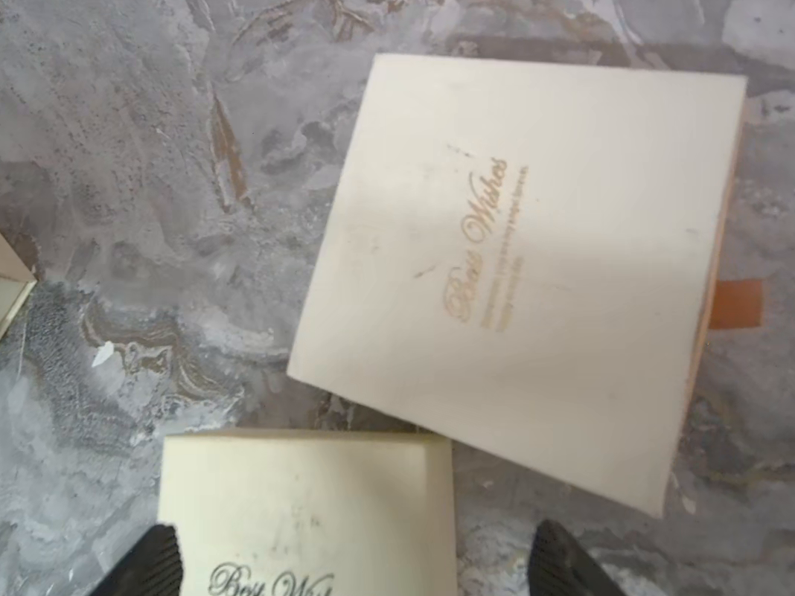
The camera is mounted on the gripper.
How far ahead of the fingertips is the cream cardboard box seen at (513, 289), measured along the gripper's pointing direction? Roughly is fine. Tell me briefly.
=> Close to 0.05 m.
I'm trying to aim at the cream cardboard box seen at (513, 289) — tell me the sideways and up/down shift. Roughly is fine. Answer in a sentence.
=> That's 0.04 m to the right and 0.03 m up.
